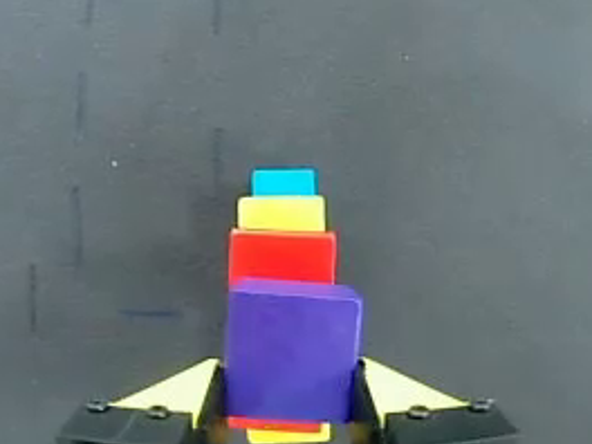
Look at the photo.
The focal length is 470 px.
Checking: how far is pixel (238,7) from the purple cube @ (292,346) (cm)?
About 22.2 centimeters.
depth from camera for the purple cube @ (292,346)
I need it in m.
About 0.111 meters.
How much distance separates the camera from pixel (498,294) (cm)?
About 25.7 centimeters.
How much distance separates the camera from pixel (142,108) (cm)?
About 25.8 centimeters.
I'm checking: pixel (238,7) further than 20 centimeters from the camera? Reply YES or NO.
YES.
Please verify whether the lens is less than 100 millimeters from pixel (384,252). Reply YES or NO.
NO.
